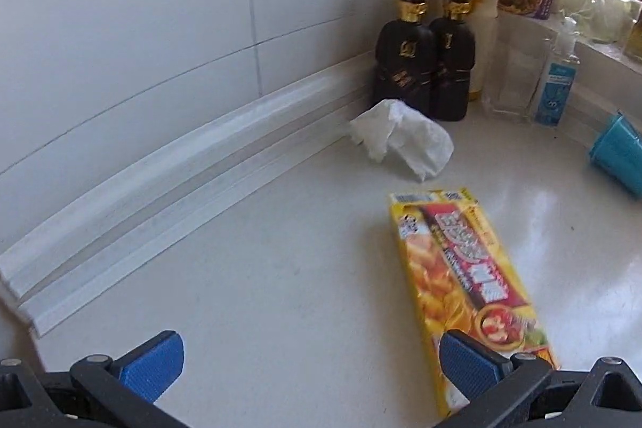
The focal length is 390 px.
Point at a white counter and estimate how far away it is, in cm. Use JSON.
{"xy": [272, 263], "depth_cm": 27.7}
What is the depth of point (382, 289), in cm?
26.1
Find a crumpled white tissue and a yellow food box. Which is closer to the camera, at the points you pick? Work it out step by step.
Crumpled white tissue: at (403, 135), depth ≈ 32.4 cm
Yellow food box: at (470, 285), depth ≈ 23.2 cm
Compare the depths: 23.2 < 32.4
Closer: yellow food box
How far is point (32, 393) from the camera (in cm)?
6.7
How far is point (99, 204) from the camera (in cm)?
24.3
